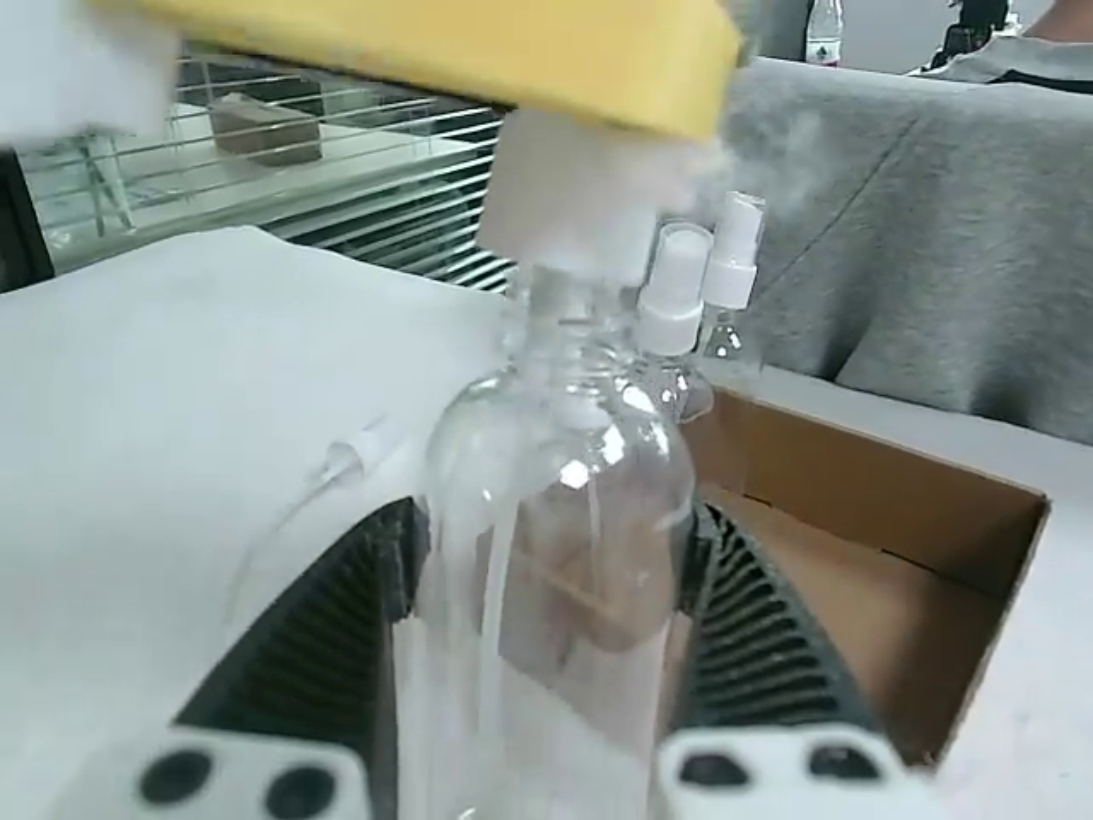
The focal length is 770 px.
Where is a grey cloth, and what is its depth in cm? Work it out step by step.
Location: (928, 255)
Endpoints: (898, 398), (930, 80)
Span in the image = sqrt((930 - 898)^2 + (398 - 80)^2) = 320 px
Physical span ≈ 17.6 cm
Depth = focal length * physical span / span in the image = 770 * 17.6 / 320 = 42.4 cm
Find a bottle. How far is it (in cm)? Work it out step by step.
Location: (670, 303)
Endpoints: (637, 324), (698, 323)
Span in the image = sqrt((698 - 637)^2 + (324 - 323)^2) = 61 px
Physical span ≈ 2.2 cm
Depth = focal length * physical span / span in the image = 770 * 2.2 / 61 = 27.8 cm
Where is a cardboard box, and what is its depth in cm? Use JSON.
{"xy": [905, 547], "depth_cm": 31.7}
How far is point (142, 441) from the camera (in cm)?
41.0
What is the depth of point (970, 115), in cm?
35.1
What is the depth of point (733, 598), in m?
0.105
